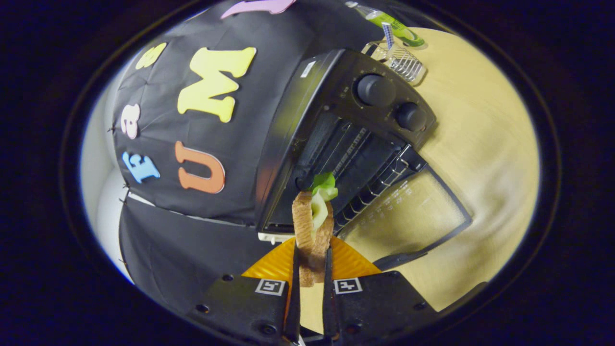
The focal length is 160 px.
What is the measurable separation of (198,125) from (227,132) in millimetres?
156

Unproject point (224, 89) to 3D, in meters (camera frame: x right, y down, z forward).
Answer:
(-0.326, -0.366, 0.419)

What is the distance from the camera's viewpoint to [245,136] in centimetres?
54.5

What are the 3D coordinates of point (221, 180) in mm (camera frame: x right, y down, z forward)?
(-432, 32, 651)

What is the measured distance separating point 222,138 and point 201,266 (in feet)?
3.024

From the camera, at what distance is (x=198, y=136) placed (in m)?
0.511

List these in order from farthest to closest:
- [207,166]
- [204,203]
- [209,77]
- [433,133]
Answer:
1. [204,203]
2. [207,166]
3. [209,77]
4. [433,133]

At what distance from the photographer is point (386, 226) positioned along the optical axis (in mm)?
229

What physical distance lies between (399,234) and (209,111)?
0.724 meters

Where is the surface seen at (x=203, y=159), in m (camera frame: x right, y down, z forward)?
(-0.491, -0.083, 0.574)

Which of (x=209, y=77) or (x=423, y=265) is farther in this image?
(x=209, y=77)

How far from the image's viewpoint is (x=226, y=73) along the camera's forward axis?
0.377 metres

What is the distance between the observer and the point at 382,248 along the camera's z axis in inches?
8.72

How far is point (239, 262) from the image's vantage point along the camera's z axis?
2.493 feet

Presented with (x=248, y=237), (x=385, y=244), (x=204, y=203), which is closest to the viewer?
(x=385, y=244)

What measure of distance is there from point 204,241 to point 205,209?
0.891 feet

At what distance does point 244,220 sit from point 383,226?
84.1 cm

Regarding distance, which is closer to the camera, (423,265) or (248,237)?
(423,265)

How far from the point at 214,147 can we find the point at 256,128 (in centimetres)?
22.1

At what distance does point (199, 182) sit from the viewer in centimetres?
63.8

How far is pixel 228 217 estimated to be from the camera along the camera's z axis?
0.814 m

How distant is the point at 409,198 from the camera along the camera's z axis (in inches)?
8.01
